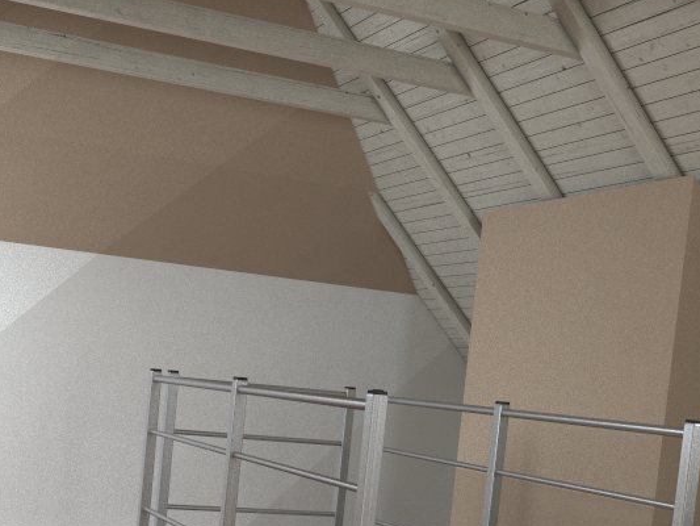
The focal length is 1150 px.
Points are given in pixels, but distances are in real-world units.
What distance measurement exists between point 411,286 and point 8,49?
7.56 ft

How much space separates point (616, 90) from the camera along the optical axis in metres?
3.65

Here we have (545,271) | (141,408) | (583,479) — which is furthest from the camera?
(141,408)

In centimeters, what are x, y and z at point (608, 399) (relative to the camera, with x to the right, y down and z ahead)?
(83, 44, 377)

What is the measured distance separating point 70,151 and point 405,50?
139cm

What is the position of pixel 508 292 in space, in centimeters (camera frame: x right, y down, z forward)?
(59, 12, 438)

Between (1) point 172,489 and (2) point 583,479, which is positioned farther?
(1) point 172,489

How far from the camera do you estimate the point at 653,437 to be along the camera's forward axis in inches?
140

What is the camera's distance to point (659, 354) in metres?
3.59

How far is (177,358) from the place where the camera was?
5.17 m

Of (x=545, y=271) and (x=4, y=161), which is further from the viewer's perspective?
(x=4, y=161)

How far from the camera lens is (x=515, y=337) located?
430 centimetres

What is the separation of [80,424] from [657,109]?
8.88ft

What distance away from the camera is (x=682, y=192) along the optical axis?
11.9 feet

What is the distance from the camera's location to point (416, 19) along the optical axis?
136 inches

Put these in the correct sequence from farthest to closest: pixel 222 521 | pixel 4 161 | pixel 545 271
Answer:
pixel 4 161
pixel 545 271
pixel 222 521

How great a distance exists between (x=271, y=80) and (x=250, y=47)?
26.1 inches

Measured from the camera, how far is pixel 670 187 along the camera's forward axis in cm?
368

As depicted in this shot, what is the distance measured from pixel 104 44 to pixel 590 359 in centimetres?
203

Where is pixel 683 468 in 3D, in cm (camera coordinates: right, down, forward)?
(75, 46, 261)

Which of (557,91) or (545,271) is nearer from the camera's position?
(557,91)

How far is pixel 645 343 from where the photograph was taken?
12.0 ft

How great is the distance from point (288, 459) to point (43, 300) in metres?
1.35
